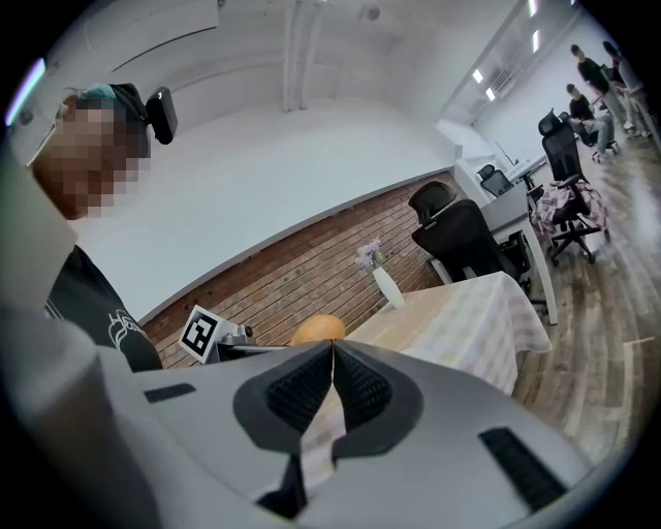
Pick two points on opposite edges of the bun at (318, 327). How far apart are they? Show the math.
Actual span ≈ 6.4 cm
Opposite edges: (297, 330), (343, 325)
Apparent span = sqrt((343 - 297)^2 + (330 - 325)^2) = 46 px
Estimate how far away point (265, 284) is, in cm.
89.7
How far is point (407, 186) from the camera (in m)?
1.439
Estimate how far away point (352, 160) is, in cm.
118.8
